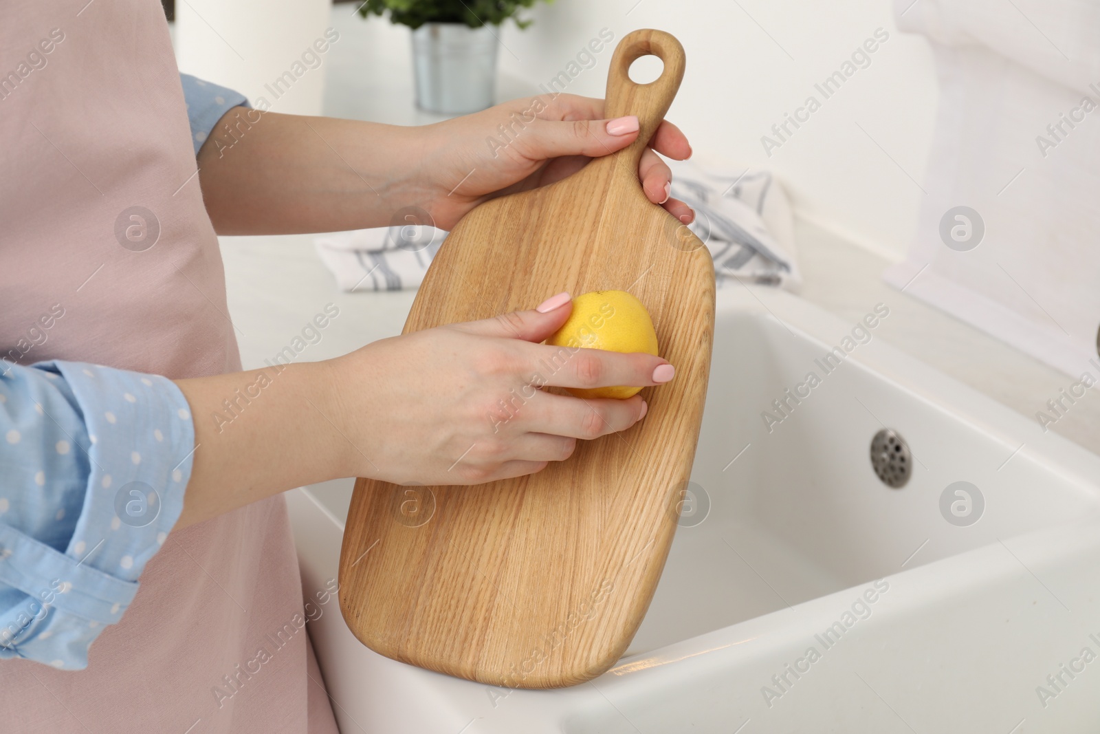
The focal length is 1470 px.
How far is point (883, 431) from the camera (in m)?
1.070
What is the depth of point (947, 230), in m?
1.332
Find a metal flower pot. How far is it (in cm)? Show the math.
Location: (454, 67)
Edge pixels: (448, 23), (461, 113)
Size in the image = sqrt((461 - 448)^2 + (113 - 23)^2) = 91 px
Physical size ≈ 11.5 cm
Depth = focal length * physical size / size in the image = 1470 * 11.5 / 91 = 185.8 cm
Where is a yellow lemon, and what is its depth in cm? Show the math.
Location: (608, 332)
Edge pixels: (604, 396), (610, 291)
Size in the image = sqrt((610 - 604)^2 + (396 - 291)^2) = 105 px
Physical size ≈ 5.6 cm
Depth = focal length * physical size / size in the image = 1470 * 5.6 / 105 = 78.4 cm
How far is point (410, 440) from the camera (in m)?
0.726
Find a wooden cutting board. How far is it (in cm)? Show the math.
Location: (577, 510)
Edge pixels: (472, 677), (665, 34)
Size in the image = sqrt((665 - 472)^2 + (677 - 34)^2) = 671 px
Physical size ≈ 37.1 cm
Depth = focal length * physical size / size in the image = 1470 * 37.1 / 671 = 81.3 cm
